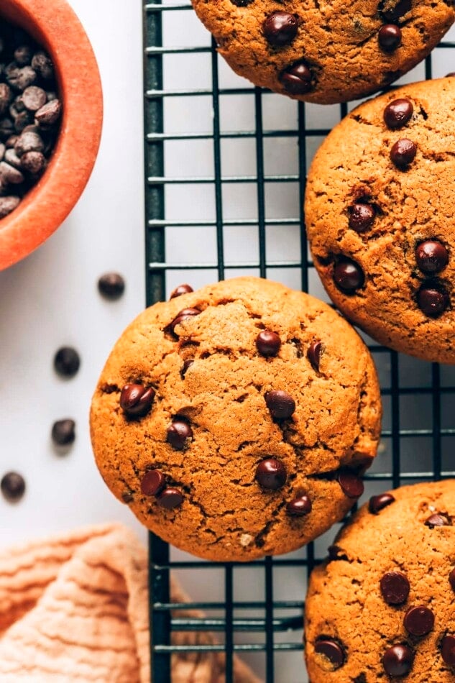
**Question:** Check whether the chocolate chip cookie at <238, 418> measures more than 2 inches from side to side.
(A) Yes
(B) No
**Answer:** A

